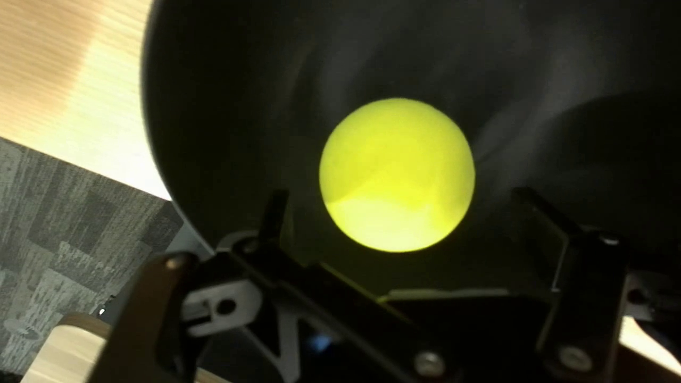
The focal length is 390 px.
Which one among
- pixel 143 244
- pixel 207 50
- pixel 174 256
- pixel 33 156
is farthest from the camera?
pixel 143 244

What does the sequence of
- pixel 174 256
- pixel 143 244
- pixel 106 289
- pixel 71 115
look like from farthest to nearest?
pixel 106 289
pixel 143 244
pixel 71 115
pixel 174 256

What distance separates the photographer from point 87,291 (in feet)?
6.431

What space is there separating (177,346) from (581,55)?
0.164 meters

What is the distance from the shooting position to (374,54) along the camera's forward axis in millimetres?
160

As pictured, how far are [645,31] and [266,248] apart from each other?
14.9 cm

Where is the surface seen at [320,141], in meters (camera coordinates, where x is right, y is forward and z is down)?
(-0.010, 0.182, -0.024)

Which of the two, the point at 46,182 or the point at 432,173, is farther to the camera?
the point at 46,182

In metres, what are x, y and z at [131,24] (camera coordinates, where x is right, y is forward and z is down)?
(-0.091, 0.168, -0.073)

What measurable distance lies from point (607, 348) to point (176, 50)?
5.25 inches

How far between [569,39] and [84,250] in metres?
2.060

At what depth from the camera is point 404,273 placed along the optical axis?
176 mm

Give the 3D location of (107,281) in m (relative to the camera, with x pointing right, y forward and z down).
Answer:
(-1.127, 1.881, 0.425)

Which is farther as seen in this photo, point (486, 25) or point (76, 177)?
point (76, 177)

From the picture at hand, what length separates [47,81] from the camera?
0.191 m

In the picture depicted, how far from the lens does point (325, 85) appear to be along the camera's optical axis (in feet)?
0.554

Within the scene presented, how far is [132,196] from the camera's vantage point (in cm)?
150.7

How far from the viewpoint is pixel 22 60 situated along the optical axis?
0.187 m

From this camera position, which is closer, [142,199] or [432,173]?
[432,173]

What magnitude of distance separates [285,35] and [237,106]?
33 millimetres

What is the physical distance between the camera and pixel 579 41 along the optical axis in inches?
5.69

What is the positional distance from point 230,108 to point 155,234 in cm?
165.3

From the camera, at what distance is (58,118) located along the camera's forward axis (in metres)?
0.204
